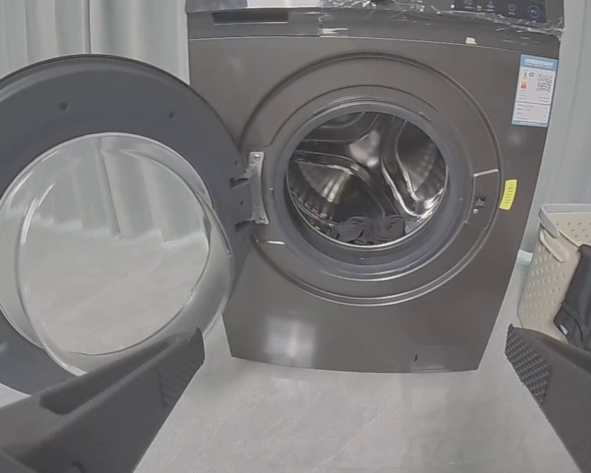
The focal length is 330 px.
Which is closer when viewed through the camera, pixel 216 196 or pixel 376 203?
pixel 216 196

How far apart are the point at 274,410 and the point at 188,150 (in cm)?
57.4

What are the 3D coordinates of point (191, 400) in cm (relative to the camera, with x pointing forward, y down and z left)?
(72.3, 37.5, 24.1)

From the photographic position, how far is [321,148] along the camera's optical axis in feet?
2.55

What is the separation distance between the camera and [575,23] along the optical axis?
0.64m

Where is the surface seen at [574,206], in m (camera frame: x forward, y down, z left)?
(0.696, -0.048, -0.752)

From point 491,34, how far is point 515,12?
0.162 feet

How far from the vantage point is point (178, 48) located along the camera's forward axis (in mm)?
935

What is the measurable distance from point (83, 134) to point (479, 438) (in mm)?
843

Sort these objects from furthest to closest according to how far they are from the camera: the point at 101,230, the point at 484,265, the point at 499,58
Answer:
the point at 101,230 > the point at 484,265 > the point at 499,58

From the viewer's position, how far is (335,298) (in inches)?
25.38

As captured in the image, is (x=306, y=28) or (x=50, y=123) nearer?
(x=50, y=123)

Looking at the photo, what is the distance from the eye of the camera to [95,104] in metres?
0.31

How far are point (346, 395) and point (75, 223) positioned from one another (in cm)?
128.8

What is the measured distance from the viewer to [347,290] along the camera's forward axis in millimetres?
632

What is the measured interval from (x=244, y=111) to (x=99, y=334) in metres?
0.77

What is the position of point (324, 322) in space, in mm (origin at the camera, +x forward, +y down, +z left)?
(683, 178, -57)

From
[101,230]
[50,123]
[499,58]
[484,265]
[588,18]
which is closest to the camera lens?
[50,123]

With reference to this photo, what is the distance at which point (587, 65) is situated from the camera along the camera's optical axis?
73.5 centimetres

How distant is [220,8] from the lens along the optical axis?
40.3cm

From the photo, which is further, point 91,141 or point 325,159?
point 325,159

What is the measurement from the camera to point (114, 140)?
0.34 metres

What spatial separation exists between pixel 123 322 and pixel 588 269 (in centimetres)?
115.9
